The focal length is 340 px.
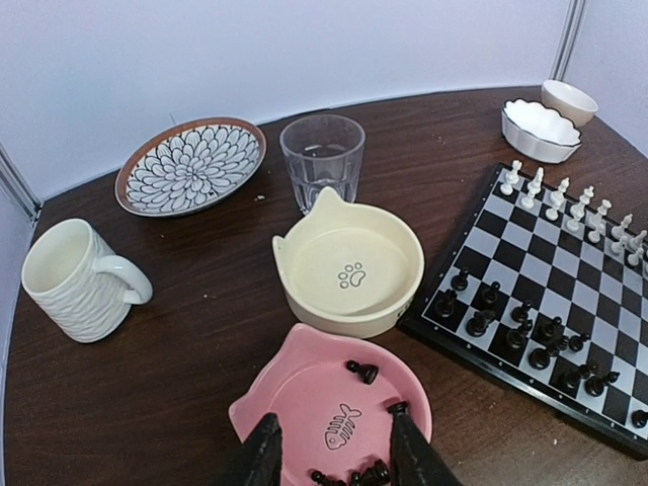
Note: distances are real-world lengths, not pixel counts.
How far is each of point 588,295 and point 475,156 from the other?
253 mm

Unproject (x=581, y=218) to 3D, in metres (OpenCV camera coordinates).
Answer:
(0.310, -0.044, 0.347)

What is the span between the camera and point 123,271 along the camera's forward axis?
10.05 inches

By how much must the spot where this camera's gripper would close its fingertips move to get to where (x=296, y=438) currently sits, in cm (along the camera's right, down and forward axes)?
(-2.9, 8.4, 13.2)

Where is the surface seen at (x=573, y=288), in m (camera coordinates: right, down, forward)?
(0.244, 0.035, 0.287)

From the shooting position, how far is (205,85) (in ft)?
1.497

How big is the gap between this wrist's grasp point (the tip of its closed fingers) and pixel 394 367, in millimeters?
152

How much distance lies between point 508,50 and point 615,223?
46.8cm

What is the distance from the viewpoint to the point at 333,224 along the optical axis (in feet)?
1.119

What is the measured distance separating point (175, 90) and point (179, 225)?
9.12 inches

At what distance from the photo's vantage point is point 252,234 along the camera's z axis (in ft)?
1.196

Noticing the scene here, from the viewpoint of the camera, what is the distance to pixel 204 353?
0.278m

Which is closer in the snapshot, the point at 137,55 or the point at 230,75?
the point at 137,55

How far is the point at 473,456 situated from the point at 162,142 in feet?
1.754

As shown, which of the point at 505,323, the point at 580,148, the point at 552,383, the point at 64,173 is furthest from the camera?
the point at 580,148

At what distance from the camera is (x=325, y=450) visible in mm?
220

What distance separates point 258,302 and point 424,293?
5.99 inches

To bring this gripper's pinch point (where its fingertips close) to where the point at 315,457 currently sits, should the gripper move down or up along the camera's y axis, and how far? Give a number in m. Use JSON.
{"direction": "down", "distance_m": 0.094}

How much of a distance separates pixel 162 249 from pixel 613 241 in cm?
54.0

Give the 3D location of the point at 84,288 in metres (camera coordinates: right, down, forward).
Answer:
(-0.218, 0.031, 0.243)

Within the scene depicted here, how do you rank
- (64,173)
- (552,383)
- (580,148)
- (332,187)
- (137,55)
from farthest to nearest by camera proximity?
(580,148) → (64,173) → (137,55) → (332,187) → (552,383)

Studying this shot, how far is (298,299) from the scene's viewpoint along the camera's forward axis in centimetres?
26.9

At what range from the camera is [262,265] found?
1.108 feet

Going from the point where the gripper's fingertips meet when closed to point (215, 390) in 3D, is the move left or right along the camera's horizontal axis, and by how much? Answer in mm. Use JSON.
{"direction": "left", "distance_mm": 100}

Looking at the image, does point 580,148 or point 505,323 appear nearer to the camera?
point 505,323

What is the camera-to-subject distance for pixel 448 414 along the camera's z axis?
24.1cm

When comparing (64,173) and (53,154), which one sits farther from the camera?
(64,173)
